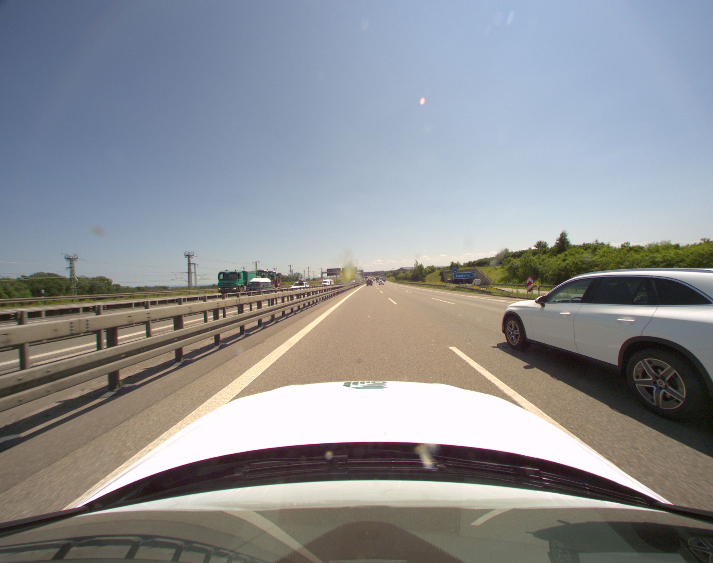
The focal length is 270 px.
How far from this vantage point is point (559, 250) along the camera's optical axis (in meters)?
53.1

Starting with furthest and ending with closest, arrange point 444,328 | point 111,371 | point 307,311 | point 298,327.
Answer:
point 307,311 > point 298,327 > point 444,328 > point 111,371

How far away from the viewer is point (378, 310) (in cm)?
1372

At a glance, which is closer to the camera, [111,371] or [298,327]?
[111,371]

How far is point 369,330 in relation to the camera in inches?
319

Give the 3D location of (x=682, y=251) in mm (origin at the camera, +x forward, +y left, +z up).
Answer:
(24647, -29637, 2590)

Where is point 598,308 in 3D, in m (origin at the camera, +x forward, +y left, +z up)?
(3.88, -3.45, -0.41)

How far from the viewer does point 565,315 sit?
4.32m

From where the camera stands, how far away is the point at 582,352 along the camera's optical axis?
13.1ft

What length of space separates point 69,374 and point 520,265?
7502 cm

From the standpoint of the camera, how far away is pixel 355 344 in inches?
251

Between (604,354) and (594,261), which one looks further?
(594,261)

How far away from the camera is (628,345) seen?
3266mm

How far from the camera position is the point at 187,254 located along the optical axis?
242 feet

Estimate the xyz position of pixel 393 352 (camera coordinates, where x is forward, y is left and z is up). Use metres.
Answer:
(5.67, -0.68, -1.52)

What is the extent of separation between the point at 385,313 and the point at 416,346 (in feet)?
20.3

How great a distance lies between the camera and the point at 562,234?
2103 inches

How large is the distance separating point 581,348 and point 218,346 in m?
7.09

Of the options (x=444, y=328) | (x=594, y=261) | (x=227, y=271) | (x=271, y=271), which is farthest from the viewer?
(x=271, y=271)

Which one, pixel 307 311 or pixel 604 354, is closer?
pixel 604 354

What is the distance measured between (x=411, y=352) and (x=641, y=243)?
47.3 metres

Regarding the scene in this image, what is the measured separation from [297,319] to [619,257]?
41.2m

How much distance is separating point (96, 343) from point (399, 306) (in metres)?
12.7
